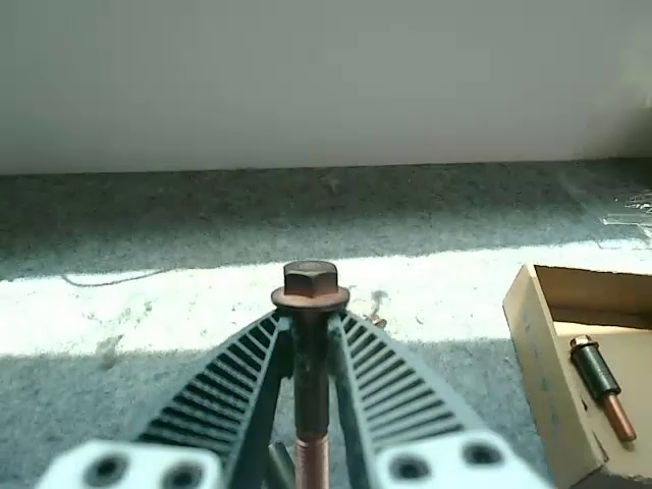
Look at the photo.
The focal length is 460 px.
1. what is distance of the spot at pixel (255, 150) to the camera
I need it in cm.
48.0 centimeters or so.
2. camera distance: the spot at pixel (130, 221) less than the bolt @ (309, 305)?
no
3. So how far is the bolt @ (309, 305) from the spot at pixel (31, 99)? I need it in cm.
My estimate is 41.2 centimeters.
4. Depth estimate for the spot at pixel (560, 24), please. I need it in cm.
44.2 centimeters.
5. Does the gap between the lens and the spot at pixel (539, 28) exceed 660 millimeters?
no
